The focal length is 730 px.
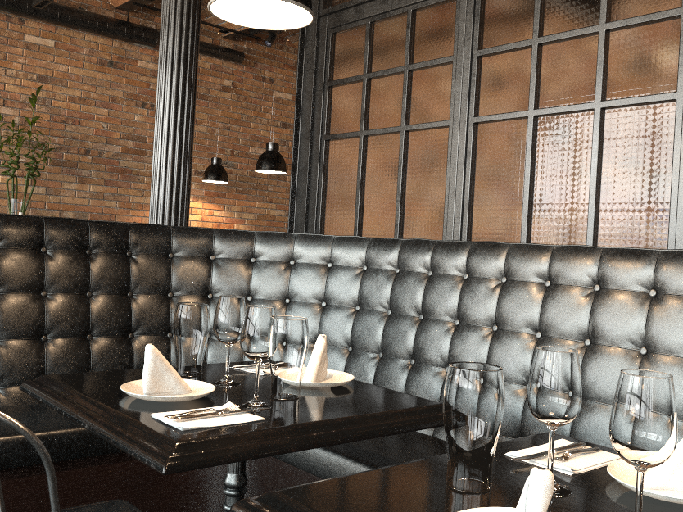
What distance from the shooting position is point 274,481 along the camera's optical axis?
8.55ft

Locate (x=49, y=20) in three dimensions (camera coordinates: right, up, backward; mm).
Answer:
(-2771, 2233, -6977)

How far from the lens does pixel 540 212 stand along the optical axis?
9.76 feet

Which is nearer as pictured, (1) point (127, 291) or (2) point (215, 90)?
(1) point (127, 291)

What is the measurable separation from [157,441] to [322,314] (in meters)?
1.70

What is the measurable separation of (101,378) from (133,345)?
3.53 feet

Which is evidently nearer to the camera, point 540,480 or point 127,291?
point 540,480

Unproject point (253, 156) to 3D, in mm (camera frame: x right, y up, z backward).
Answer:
(-1052, 1197, -8731)

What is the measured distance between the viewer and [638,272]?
2.16 meters

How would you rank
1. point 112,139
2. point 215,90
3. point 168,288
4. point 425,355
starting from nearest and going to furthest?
point 425,355 < point 168,288 < point 112,139 < point 215,90

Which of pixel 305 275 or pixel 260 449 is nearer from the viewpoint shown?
pixel 260 449

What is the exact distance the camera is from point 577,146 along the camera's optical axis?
112 inches

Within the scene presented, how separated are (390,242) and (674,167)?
1.12m

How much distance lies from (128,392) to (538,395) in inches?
39.8

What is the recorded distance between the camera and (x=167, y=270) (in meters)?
3.19

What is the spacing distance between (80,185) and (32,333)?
4951mm

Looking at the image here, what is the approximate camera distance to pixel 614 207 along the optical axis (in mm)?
2721

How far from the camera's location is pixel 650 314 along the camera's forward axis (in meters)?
2.10

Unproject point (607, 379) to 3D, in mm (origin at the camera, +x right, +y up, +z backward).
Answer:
(795, -370, -2150)

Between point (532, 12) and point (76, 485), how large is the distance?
2.54 m

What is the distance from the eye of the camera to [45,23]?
7.16 metres

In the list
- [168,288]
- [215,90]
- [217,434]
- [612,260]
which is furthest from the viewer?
[215,90]

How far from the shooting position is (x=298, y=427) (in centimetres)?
161
